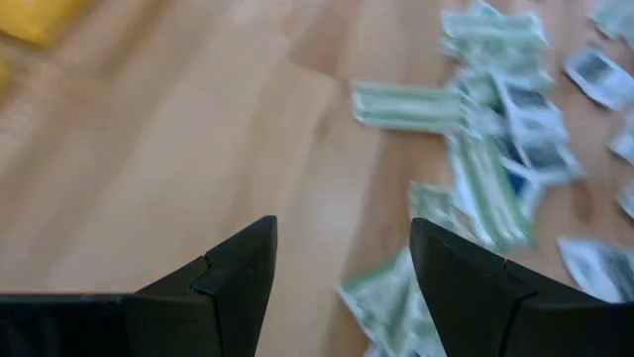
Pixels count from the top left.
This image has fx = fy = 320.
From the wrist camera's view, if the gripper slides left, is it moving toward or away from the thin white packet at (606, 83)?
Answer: away from
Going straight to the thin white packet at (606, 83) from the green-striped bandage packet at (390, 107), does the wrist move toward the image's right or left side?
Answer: right
